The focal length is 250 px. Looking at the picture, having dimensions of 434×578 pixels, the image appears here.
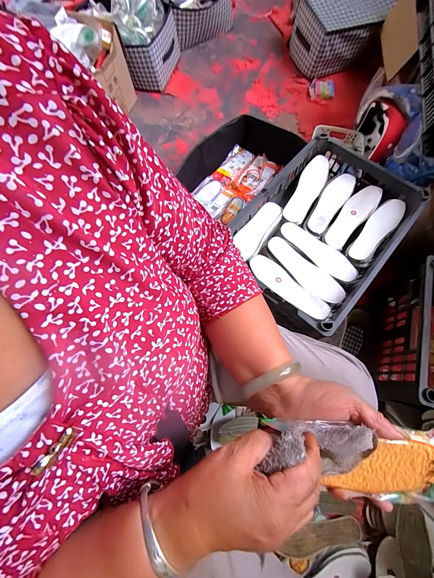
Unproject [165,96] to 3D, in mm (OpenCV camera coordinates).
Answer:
(-254, -941, 1232)

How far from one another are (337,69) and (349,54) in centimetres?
6.9

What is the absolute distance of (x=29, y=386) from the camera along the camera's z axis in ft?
0.514

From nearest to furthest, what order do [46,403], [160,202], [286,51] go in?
[46,403] < [160,202] < [286,51]

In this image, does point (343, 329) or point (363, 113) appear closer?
point (343, 329)

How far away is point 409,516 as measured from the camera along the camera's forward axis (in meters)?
0.596

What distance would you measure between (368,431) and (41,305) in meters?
0.283

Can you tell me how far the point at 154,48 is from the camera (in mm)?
1137

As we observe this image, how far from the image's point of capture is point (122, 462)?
209 mm

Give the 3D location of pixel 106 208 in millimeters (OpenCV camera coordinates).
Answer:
(-73, -53, 167)

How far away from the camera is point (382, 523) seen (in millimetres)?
620

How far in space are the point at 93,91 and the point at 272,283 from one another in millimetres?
521

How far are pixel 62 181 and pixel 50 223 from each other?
2.6 centimetres

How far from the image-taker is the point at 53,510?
0.579 feet

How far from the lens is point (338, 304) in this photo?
1.996ft

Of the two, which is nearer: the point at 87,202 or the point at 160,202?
the point at 87,202

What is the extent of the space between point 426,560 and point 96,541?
32.05 inches

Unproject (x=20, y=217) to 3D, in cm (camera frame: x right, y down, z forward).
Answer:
(-10.3, -3.7, 13.2)

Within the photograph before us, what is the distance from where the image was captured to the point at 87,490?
19.3 cm

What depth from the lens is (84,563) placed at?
183mm

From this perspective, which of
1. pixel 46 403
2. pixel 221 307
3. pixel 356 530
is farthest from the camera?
pixel 356 530

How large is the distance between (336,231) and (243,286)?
1.663ft

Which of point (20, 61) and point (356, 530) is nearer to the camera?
point (20, 61)
